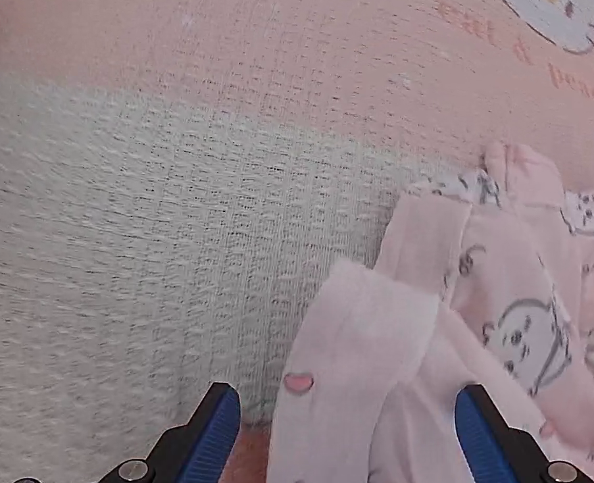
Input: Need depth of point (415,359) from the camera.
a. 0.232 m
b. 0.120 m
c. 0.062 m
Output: b.
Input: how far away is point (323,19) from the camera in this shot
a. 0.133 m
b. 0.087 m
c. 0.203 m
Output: c.
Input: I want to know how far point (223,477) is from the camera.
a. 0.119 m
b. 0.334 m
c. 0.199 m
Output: a.
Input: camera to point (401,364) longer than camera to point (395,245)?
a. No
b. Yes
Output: a.
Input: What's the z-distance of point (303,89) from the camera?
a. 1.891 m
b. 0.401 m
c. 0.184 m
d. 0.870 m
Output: c.
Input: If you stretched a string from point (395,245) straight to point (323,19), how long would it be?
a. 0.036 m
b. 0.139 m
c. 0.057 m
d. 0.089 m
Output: b.
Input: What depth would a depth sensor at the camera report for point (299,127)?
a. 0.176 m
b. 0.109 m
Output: a.
